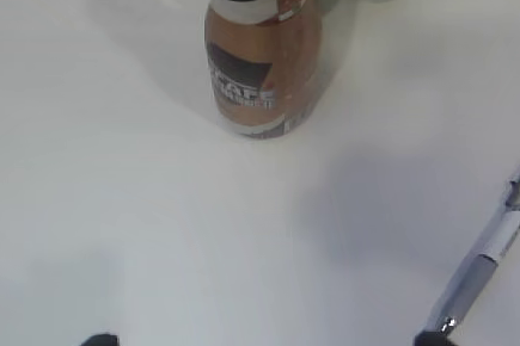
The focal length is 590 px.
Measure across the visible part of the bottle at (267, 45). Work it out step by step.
Physical size: about 5.4 cm
Endpoints: (206, 45), (319, 45)
Apparent size = 319 - 206 = 113 px
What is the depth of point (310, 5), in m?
0.256
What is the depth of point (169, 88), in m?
0.359
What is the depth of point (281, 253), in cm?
33.2
